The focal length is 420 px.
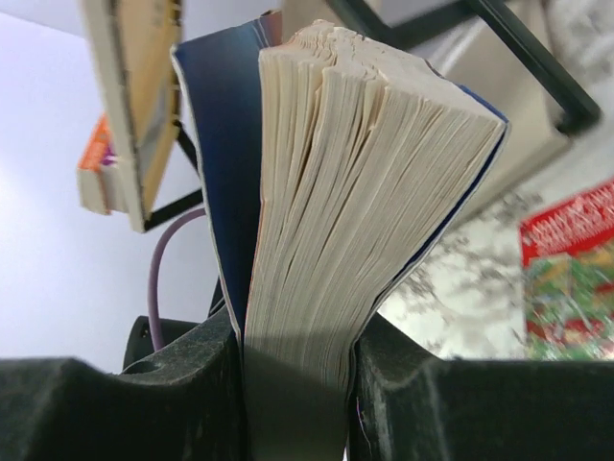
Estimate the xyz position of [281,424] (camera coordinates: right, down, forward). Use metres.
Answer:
(-0.006, 0.044, 0.093)

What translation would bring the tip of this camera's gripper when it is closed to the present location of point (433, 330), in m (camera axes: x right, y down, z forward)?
(0.169, 0.113, 0.393)

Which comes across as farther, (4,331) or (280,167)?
(4,331)

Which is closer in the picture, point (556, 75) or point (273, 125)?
point (273, 125)

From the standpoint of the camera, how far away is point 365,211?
0.075 m

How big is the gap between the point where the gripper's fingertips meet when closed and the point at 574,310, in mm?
274

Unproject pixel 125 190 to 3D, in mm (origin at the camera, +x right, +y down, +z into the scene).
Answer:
(-242, -53, 560)

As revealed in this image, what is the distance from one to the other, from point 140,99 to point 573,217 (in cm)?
43.5

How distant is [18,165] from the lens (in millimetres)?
847

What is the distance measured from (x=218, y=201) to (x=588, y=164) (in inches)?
15.40

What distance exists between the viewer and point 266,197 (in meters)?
0.076

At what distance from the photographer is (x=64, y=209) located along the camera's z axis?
2.795 ft

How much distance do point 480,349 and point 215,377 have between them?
1.449 feet

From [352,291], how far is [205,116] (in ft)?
0.144

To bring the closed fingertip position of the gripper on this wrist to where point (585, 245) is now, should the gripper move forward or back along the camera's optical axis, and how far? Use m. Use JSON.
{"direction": "forward", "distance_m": 0.172}

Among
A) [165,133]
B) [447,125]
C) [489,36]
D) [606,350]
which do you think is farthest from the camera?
[165,133]

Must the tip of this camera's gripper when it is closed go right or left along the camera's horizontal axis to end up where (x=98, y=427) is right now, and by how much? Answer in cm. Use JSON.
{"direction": "left", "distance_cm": 1.7}

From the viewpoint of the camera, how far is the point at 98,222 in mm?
861

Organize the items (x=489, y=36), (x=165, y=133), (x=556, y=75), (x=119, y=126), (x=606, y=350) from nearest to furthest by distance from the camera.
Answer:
(x=606, y=350) → (x=556, y=75) → (x=119, y=126) → (x=489, y=36) → (x=165, y=133)

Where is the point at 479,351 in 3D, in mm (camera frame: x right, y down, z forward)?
(187, 132, 444)

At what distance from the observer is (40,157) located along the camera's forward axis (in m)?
0.858

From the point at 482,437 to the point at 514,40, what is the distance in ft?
1.390

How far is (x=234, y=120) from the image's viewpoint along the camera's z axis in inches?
3.11

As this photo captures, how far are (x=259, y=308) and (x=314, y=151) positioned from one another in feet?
0.108

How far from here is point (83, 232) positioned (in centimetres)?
85.1

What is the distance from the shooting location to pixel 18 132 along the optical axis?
2.812 ft

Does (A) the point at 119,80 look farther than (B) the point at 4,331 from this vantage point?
No
